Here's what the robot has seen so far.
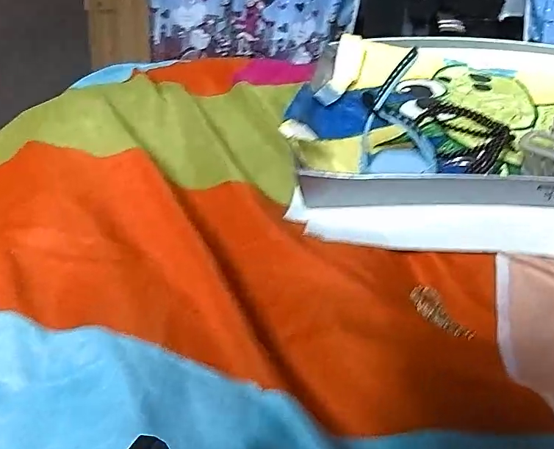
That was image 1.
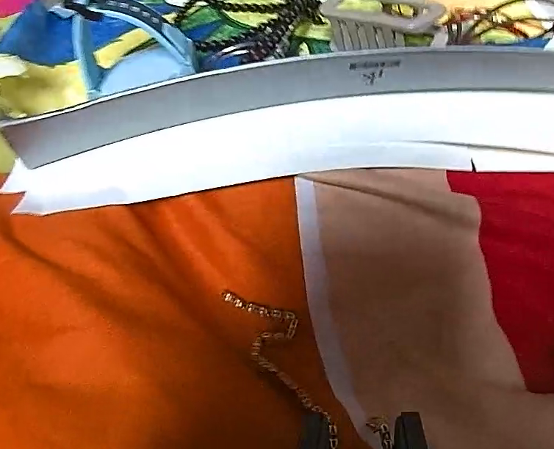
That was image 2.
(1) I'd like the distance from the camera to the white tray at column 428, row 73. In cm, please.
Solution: Estimated at 20.2 cm.
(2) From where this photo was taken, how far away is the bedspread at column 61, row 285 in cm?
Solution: Estimated at 15.0 cm.
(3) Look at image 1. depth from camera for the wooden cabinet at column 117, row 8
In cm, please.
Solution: 138.0 cm from the camera.
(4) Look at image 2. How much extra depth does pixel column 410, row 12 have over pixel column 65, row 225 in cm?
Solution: Approximately 3.7 cm.
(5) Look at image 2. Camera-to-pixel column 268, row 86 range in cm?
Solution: The depth is 19.9 cm.
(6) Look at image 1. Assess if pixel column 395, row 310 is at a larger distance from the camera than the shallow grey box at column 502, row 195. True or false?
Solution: false
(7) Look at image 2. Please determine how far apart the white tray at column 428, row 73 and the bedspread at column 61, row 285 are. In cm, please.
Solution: Best guess: 18.3 cm.
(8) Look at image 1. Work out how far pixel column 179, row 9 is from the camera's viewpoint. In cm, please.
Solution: The depth is 115.1 cm.
